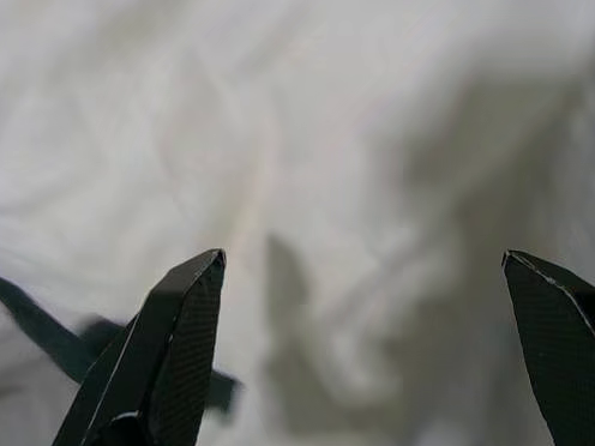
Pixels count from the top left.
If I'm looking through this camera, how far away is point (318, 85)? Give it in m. about 0.190 meters
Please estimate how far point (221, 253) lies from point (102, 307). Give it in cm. about 12.8 centimeters
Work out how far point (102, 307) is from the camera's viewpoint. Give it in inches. about 8.6 inches
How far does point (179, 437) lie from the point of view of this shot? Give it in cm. about 8.1 centimeters
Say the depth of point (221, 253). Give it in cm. about 11.5 centimeters
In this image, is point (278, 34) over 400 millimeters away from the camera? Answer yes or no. no
